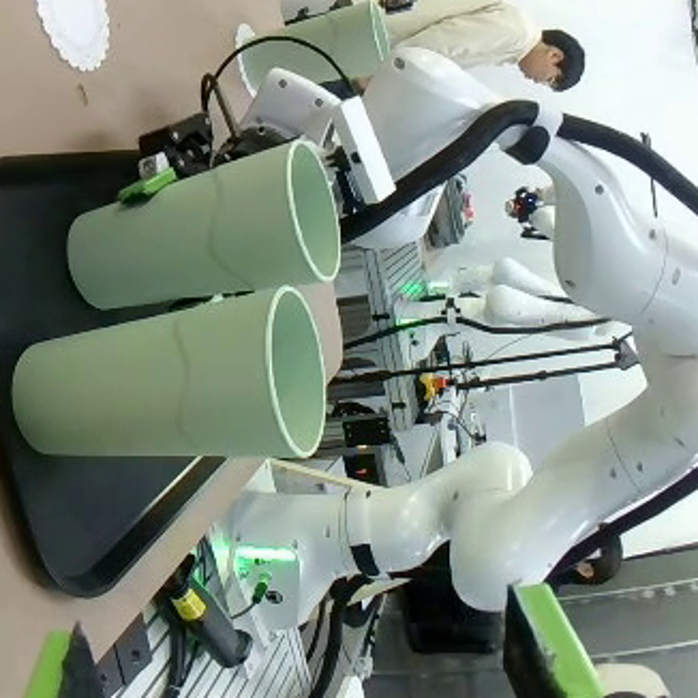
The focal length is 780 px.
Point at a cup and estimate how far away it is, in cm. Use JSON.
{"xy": [221, 377], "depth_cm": 35.1}
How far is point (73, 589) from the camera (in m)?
0.410
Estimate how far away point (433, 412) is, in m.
2.615
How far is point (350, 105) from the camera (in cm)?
53.4
